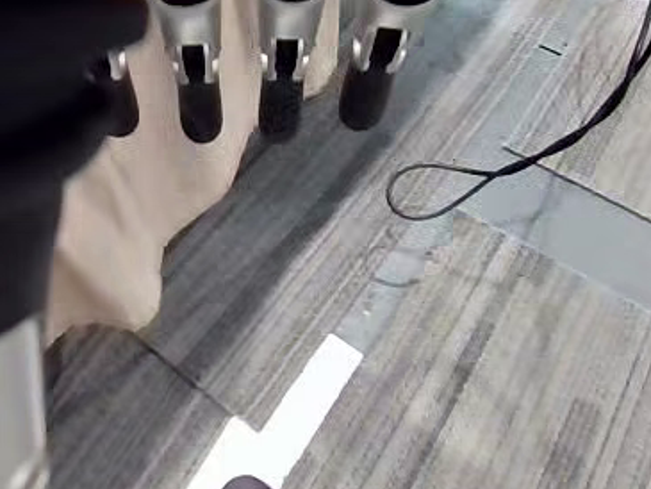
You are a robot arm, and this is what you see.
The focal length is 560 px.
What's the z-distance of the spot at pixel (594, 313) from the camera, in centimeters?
The camera is 69.7 cm from the spot at pixel (594, 313).
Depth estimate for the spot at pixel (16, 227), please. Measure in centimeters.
Estimated at 5.9 cm.
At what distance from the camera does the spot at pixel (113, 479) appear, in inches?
Somewhere near 22.4 in.
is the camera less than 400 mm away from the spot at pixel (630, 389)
No
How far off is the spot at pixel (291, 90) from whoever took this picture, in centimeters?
Looks like 19.3 cm.
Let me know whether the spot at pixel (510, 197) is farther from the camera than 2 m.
No
